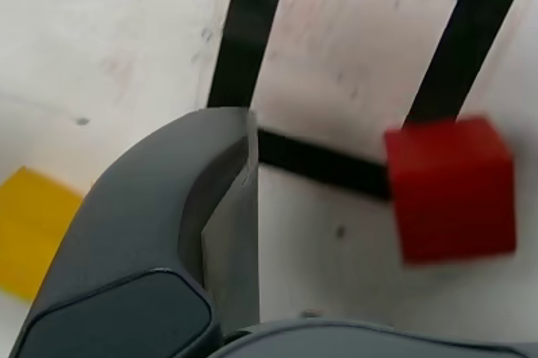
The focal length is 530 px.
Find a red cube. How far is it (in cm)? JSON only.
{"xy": [450, 166], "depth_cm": 17.2}
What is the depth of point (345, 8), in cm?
19.5
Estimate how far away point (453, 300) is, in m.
0.248
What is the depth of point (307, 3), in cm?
19.7
